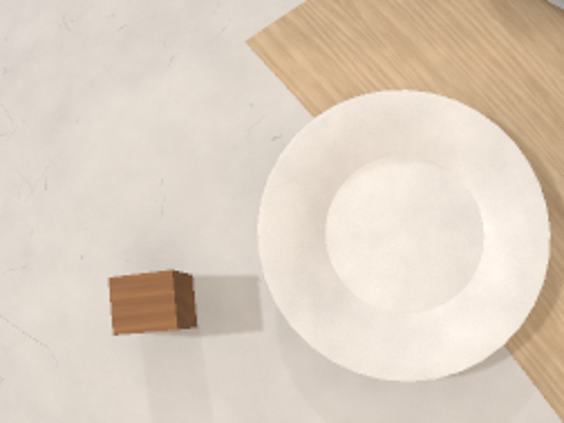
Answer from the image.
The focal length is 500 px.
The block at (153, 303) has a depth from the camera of 8.5 in.
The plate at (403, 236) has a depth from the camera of 9.2 in.
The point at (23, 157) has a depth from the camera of 10.8 in.
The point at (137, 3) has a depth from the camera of 11.2 in.
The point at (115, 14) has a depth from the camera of 11.3 in.
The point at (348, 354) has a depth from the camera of 8.5 in.
